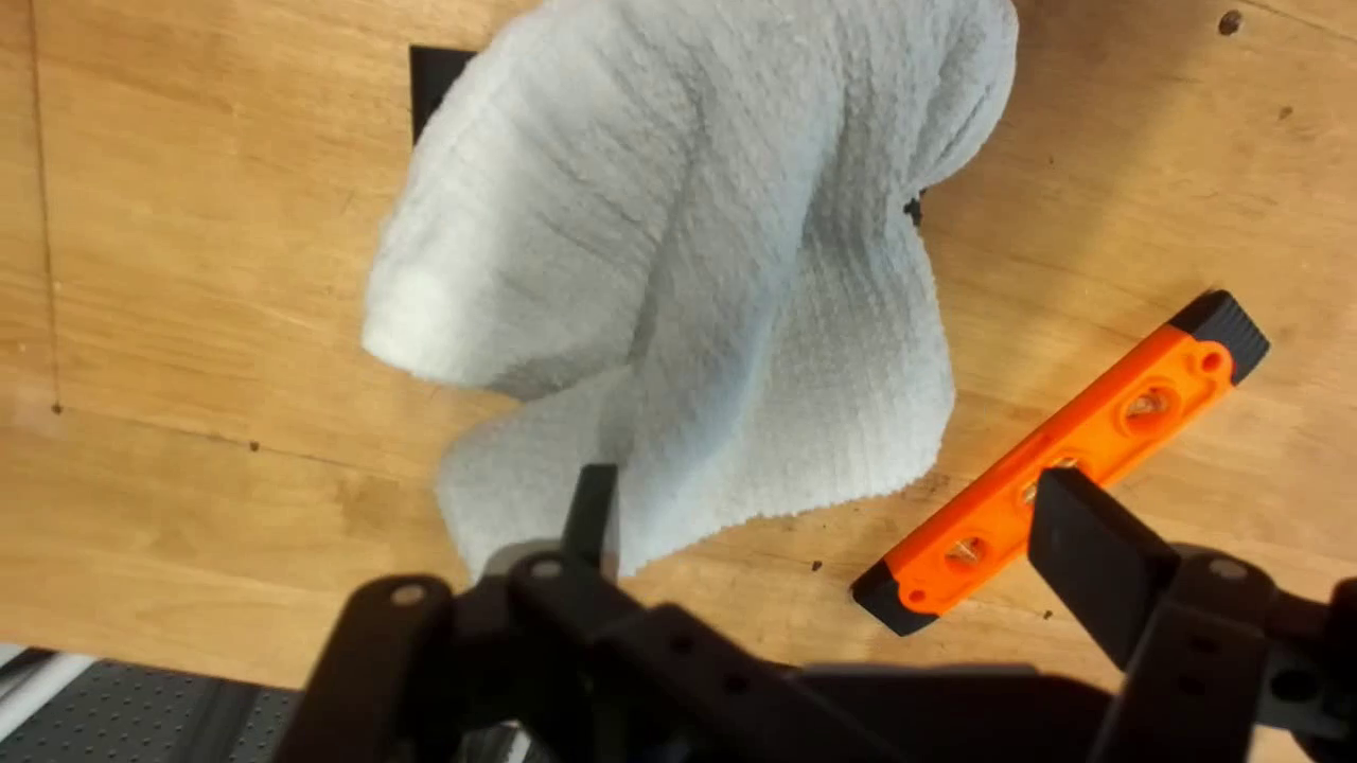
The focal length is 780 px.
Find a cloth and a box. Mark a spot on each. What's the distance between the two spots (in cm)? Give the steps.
Cloth: at (722, 264), depth ≈ 17.4 cm
Box: at (430, 76), depth ≈ 18.8 cm
Gap across the image ≈ 8.4 cm
Depth gap = 18.8 − 17.4 = 1.4 cm
Straight-line distance = √(gap across the image² + depth gap²) = √(8.4² + 1.4²) = 8.5 cm
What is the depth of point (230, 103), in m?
0.310
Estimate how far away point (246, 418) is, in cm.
36.5
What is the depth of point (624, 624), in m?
0.094
